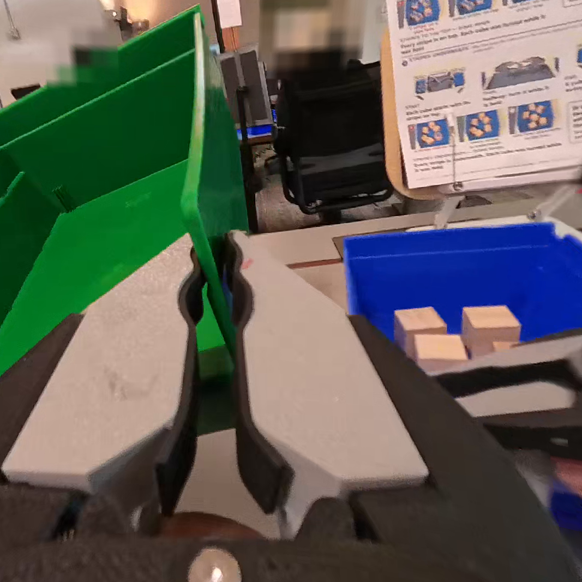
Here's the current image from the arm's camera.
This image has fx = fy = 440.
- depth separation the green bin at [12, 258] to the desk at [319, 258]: 0.44 m.
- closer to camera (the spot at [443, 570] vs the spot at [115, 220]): The spot at [443, 570].
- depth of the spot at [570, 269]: 0.44 m.
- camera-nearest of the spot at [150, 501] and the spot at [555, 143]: The spot at [150, 501].
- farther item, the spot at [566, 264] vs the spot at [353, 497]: The spot at [566, 264].
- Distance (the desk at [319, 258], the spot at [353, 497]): 0.67 m.
